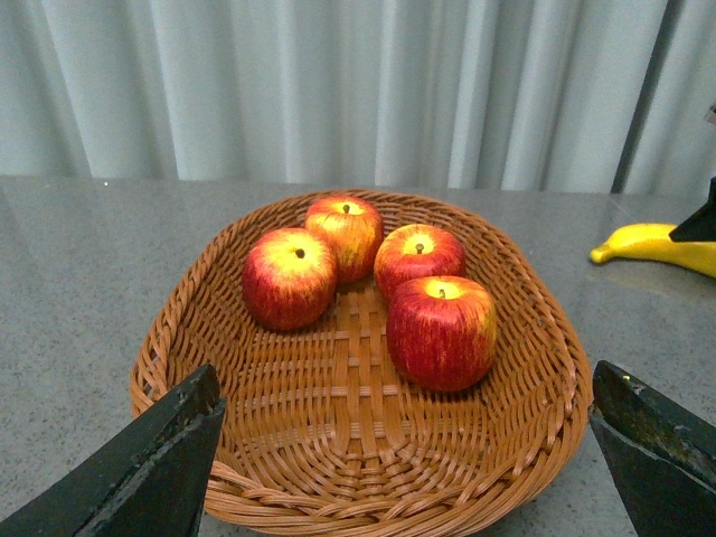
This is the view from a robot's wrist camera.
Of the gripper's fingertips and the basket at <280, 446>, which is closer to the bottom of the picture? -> The basket at <280, 446>.
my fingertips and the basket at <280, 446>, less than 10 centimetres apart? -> No.
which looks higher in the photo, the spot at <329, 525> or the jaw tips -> The jaw tips.
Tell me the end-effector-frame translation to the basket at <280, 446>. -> Left by 5.1 centimetres, then down by 13.4 centimetres, then forward by 8.7 centimetres.
